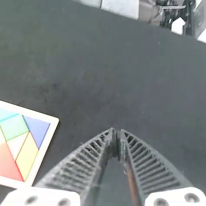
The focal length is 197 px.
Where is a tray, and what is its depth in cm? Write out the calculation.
Position in the image: (45, 146)
Endpoints: (2, 184), (26, 108)
Size in pixels = √((26 - 2)² + (184 - 108)²) = 80 px
True size ≈ 12.3 cm
Depth = focal length × true size / size in pixels = 197 × 12.3 / 80 = 30.3 cm
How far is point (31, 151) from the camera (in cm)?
31.7
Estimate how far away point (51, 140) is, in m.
0.336
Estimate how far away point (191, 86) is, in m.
0.446
